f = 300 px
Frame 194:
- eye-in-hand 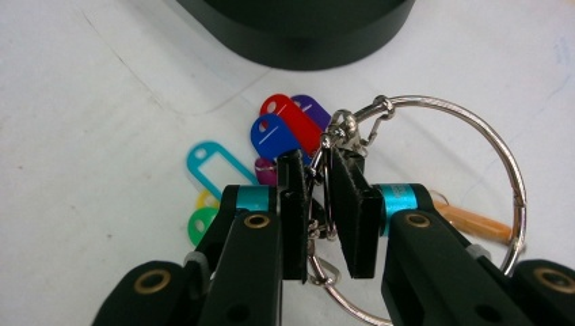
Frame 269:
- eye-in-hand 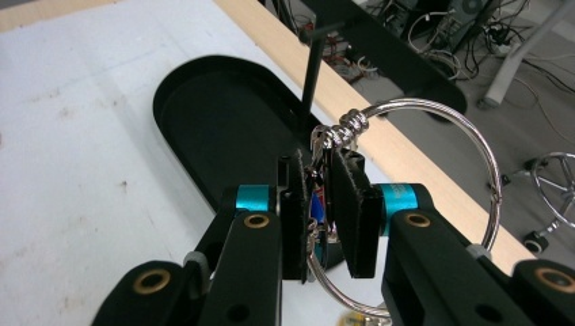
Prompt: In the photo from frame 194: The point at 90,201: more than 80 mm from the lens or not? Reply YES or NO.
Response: YES

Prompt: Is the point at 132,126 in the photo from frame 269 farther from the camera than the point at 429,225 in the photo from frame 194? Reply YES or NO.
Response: YES

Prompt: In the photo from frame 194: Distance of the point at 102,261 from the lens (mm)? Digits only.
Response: 147

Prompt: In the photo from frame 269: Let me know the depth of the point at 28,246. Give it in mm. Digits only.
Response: 269

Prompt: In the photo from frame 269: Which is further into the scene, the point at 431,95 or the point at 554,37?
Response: point at 554,37

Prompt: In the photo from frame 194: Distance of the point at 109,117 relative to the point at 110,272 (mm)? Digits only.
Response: 88

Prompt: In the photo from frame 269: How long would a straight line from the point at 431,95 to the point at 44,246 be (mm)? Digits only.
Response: 344

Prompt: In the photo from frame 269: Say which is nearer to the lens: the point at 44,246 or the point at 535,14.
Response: point at 44,246

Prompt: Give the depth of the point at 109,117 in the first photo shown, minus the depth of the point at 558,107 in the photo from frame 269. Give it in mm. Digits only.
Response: -1292

